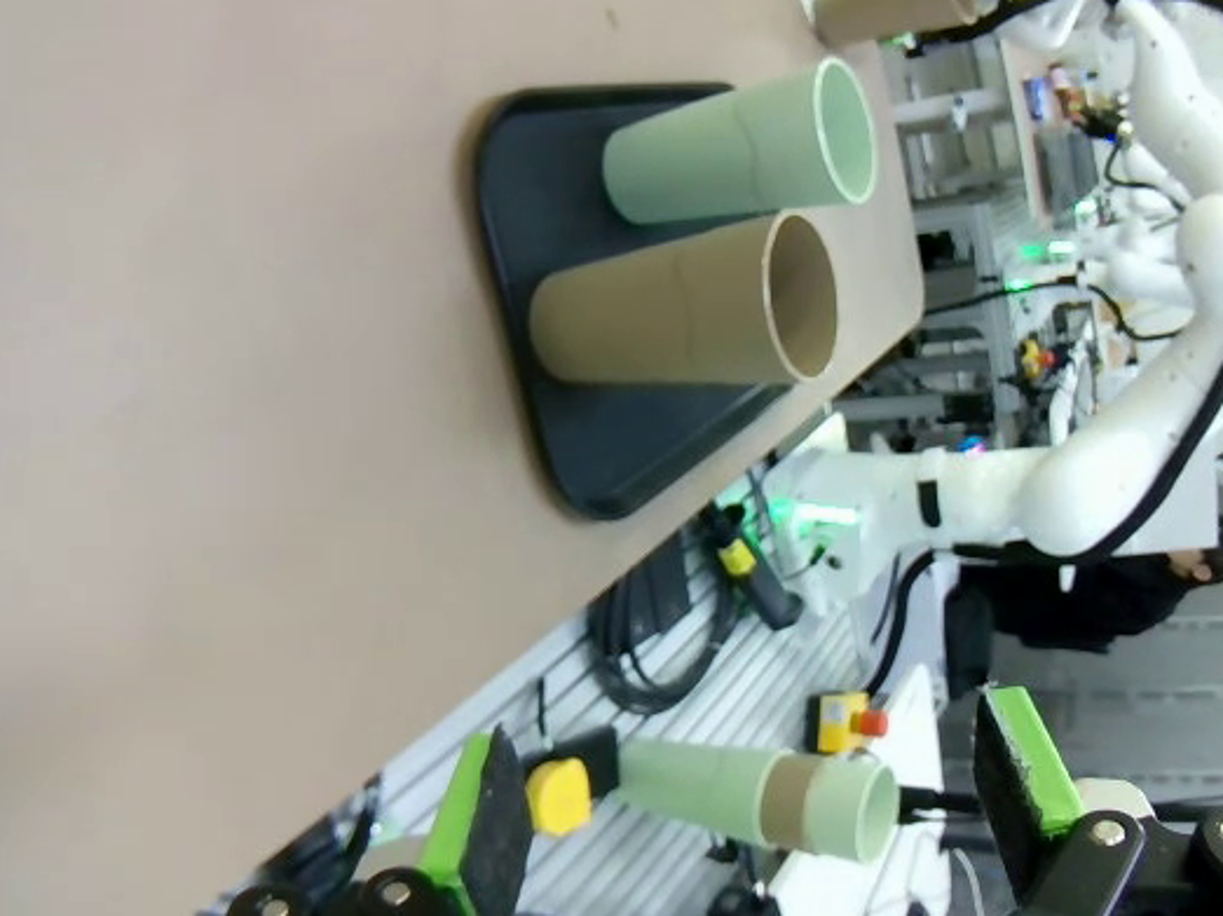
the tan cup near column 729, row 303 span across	7.3 cm
